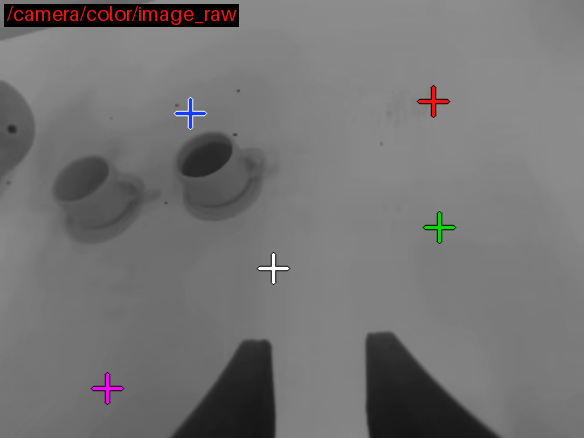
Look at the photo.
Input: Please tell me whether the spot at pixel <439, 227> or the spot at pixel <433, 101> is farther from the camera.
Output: spot at pixel <433, 101>
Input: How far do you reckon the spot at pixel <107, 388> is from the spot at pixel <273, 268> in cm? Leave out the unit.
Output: 16.8
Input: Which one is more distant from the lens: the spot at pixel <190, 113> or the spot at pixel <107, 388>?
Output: spot at pixel <190, 113>
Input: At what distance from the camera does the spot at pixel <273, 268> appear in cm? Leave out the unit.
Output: 42.3
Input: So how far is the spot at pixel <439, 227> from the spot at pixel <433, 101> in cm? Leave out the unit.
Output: 18.2
